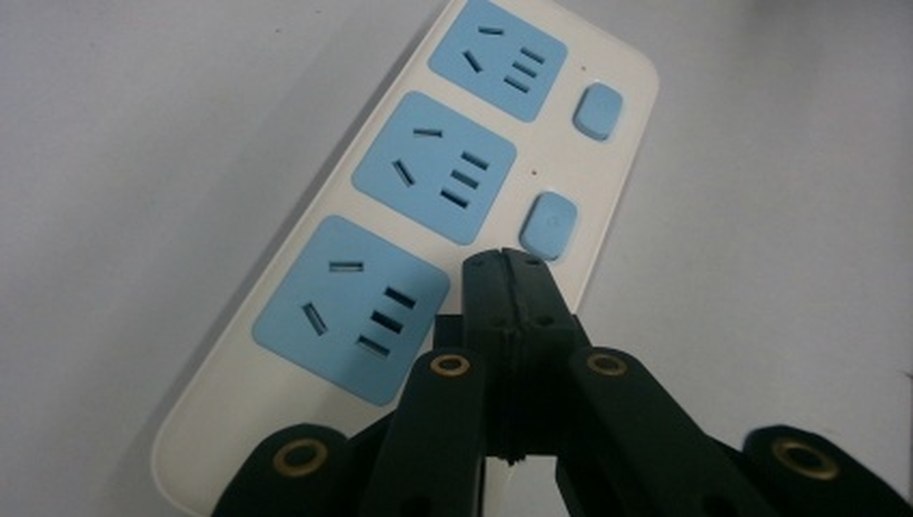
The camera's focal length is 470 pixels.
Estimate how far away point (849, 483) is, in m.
0.051
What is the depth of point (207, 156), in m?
0.142
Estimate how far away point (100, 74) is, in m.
0.142
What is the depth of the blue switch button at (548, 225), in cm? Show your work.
Physical size ≈ 1.3 cm
Edges: (527, 215), (570, 236)
Size in pixels = √((570 − 527)² + (236 − 215)²) = 48 px
Depth = focal length × physical size ÷ size in pixels = 470 × 1.3 ÷ 48 = 12.7 cm
